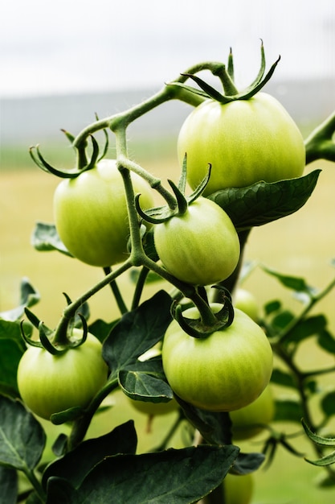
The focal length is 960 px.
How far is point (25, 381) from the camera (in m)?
0.490
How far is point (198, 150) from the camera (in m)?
0.471
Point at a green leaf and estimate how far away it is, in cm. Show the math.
Location: (265, 200)
Edges: (223, 209), (313, 188)
Span in the image = √((313 - 223)² + (209 - 188)²) = 92 px
Actual span ≈ 4.5 cm
Distance from the camera = focal length · actual span / span in the image = 960 · 4.5 / 92 = 47.0 cm
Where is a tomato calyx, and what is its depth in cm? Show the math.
Location: (229, 81)
Edges: (169, 84), (272, 73)
Span in the image = √((272 - 169)² + (84 - 73)²) = 104 px
Actual span ≈ 5.1 cm
Distance from the camera = focal length · actual span / span in the image = 960 · 5.1 / 104 = 47.1 cm
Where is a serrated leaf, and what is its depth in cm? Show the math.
Location: (149, 477)
Edges: (48, 495), (233, 461)
Span in the image = √((233 - 48)² + (495 - 461)²) = 188 px
Actual span ≈ 9.3 cm
Distance from the camera = focal length · actual span / span in the image = 960 · 9.3 / 188 = 47.5 cm
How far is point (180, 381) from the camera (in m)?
0.458
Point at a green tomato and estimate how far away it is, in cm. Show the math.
Location: (240, 142)
Edges: (177, 146), (303, 141)
Span in the image = √((303 - 177)² + (146 - 141)²) = 126 px
Actual span ≈ 6.1 cm
Distance from the camera = focal length · actual span / span in the image = 960 · 6.1 / 126 = 46.5 cm
